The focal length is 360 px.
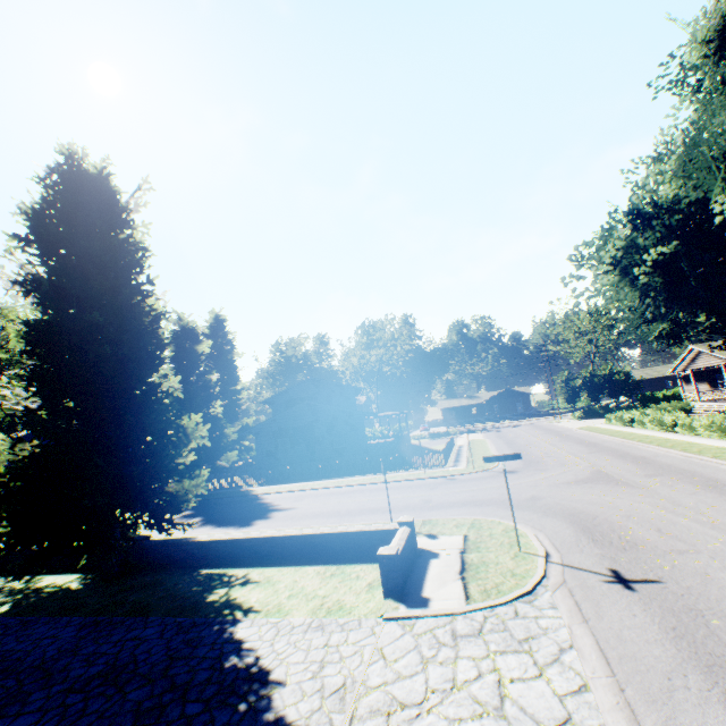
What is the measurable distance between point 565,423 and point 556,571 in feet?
145

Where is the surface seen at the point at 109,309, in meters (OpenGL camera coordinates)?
(-9.11, 1.94, -13.04)

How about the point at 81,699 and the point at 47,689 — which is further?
the point at 47,689

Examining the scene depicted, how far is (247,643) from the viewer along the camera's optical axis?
7.21 meters

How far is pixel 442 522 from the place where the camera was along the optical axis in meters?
12.9

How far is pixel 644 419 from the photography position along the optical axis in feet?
99.7

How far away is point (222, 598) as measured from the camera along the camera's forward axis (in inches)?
372

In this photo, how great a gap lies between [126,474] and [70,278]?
24.4ft

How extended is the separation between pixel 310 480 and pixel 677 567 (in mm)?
23601

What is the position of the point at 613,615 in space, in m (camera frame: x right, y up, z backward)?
(4.43, -4.47, -6.43)

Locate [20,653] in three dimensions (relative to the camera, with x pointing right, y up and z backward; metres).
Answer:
(-7.62, -6.48, -8.09)

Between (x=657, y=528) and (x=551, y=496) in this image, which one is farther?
(x=551, y=496)

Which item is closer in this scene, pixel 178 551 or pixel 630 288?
pixel 178 551

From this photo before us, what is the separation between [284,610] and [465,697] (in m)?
4.75

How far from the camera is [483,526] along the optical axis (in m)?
11.8

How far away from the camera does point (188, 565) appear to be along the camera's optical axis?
40.4 feet

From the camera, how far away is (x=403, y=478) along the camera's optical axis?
23.1 metres

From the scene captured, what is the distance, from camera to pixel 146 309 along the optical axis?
14.1m

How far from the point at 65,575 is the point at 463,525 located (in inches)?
571

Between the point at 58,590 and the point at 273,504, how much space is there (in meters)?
10.5

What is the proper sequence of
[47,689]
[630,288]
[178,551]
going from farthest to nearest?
1. [630,288]
2. [178,551]
3. [47,689]

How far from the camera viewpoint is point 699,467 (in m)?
15.7

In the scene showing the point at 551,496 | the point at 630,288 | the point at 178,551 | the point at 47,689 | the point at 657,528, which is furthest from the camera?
the point at 630,288
